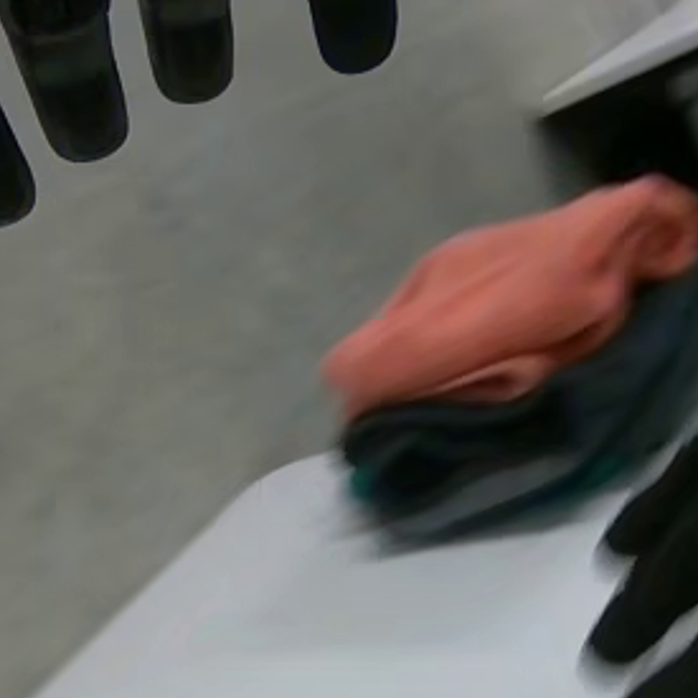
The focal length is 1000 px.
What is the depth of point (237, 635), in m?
0.65
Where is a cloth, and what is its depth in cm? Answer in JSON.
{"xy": [513, 300], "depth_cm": 56.9}
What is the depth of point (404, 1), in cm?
139.3
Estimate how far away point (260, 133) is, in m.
1.08
